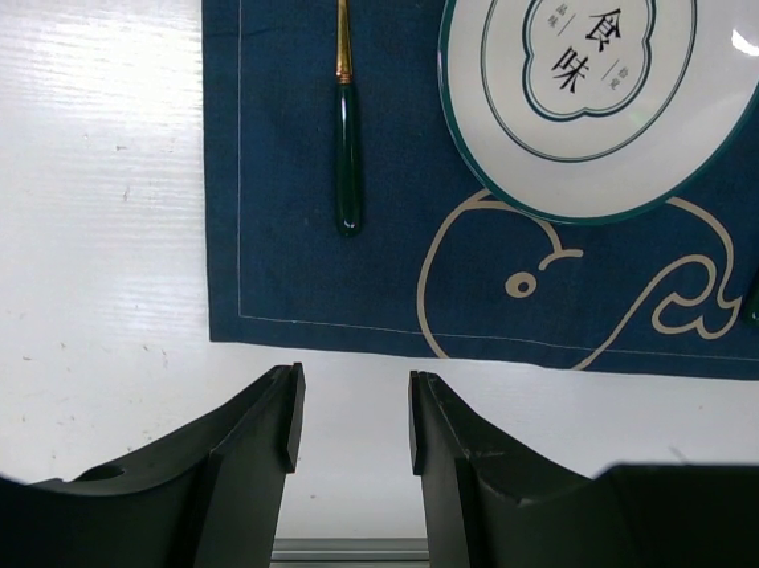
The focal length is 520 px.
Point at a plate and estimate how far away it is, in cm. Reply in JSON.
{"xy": [587, 106], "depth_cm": 28.8}
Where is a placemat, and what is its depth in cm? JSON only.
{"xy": [451, 274], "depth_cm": 32.8}
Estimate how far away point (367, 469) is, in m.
0.40
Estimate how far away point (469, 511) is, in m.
0.07
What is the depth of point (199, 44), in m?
0.27
